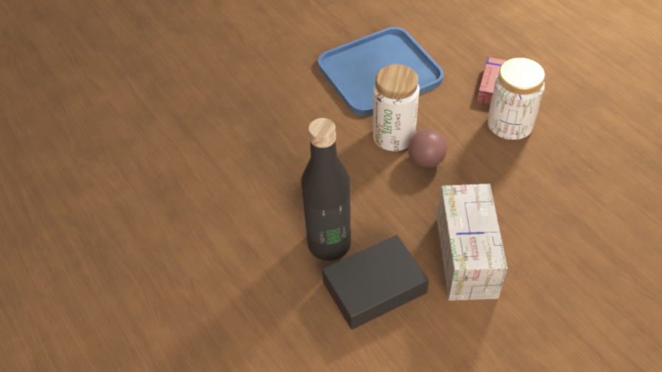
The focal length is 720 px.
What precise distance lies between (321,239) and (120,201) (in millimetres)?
320

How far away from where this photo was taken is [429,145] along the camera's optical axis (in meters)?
1.026

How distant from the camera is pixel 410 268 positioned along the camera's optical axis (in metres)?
0.921

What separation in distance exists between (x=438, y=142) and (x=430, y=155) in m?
0.022

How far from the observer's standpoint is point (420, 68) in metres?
1.199

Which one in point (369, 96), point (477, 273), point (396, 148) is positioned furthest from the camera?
point (369, 96)

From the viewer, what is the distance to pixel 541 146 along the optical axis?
3.568ft

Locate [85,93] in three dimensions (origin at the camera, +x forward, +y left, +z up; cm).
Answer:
(119.3, 40.8, 15.4)

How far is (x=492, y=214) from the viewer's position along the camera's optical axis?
0.919 m

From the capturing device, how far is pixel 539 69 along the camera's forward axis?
1.032m

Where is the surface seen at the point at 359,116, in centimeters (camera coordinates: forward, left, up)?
(113.8, -4.5, 10.9)

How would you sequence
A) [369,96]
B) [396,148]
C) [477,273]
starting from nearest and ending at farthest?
1. [477,273]
2. [396,148]
3. [369,96]

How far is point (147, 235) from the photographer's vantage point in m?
1.009

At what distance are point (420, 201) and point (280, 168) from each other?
21.5 cm

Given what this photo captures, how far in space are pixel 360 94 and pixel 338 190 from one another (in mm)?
342

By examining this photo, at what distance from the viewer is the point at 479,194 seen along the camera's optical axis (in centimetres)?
94.0

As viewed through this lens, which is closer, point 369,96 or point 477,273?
point 477,273

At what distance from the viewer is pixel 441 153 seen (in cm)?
103.4

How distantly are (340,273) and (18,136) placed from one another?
0.582 m

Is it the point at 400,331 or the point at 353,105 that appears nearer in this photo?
the point at 400,331

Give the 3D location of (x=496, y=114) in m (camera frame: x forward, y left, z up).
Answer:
(1.072, -0.246, 0.106)

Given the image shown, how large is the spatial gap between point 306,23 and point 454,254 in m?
0.583

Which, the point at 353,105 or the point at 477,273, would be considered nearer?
the point at 477,273
